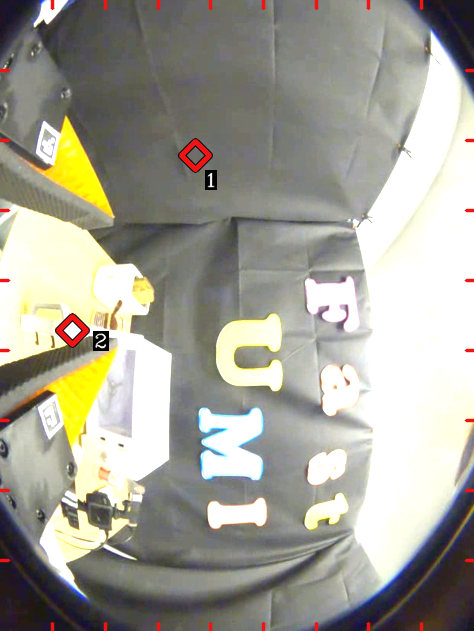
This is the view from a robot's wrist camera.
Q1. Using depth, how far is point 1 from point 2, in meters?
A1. 0.806 meters

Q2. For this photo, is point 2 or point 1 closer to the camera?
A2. point 2

